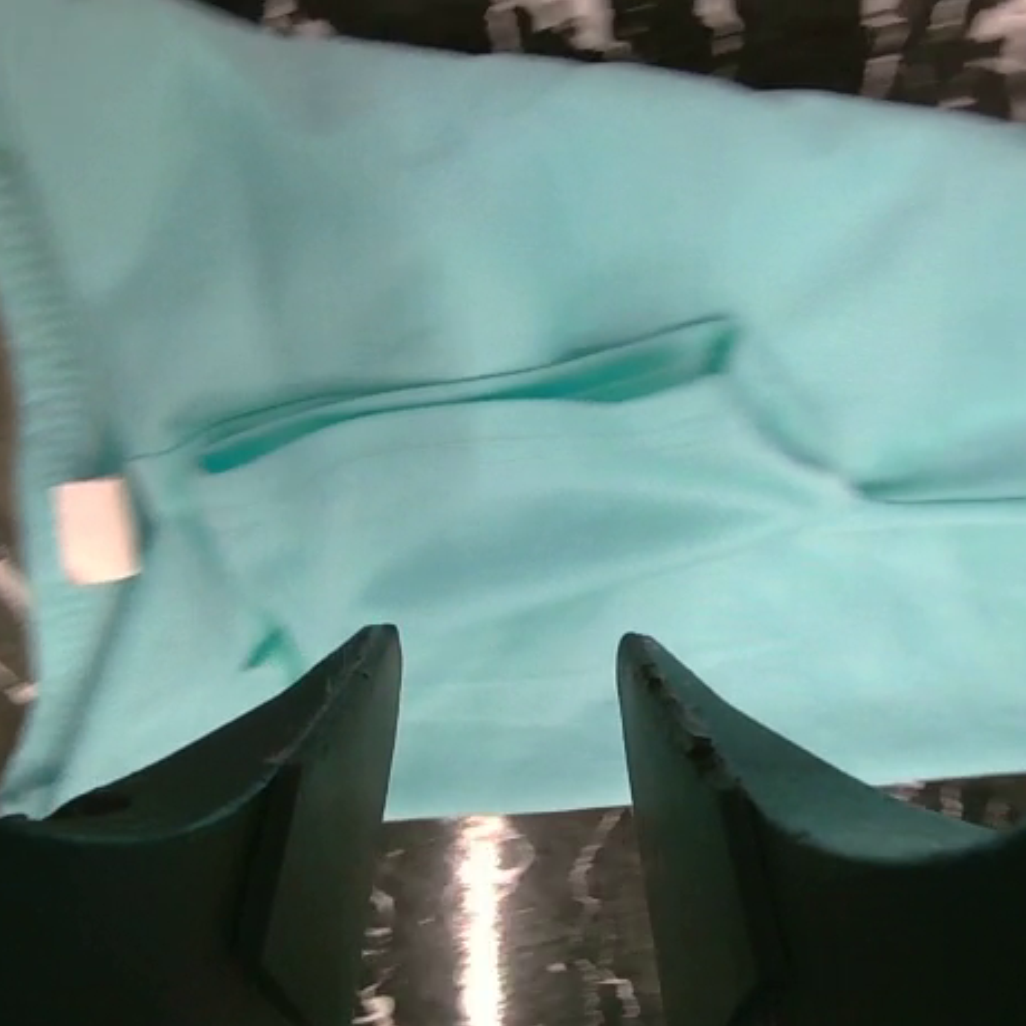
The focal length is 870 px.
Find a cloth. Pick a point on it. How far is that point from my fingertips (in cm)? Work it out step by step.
Where the fingertips would meet: at (507, 647), depth ≈ 14.9 cm
Cloth: at (453, 402), depth ≈ 22.0 cm
Ahead = object depth - fingertip depth = 22.0 - 14.9 = 7.1 cm
Right of the fingertips ≈ -1.4 cm
Down from the fingertips ≈ -5.3 cm
Distance = √(ahead² + right² + down²) = √(7.1² + (-1.4)² + (-5.3)²) = 9.0 cm
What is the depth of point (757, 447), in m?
0.246
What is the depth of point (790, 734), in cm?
29.5
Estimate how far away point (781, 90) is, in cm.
21.0
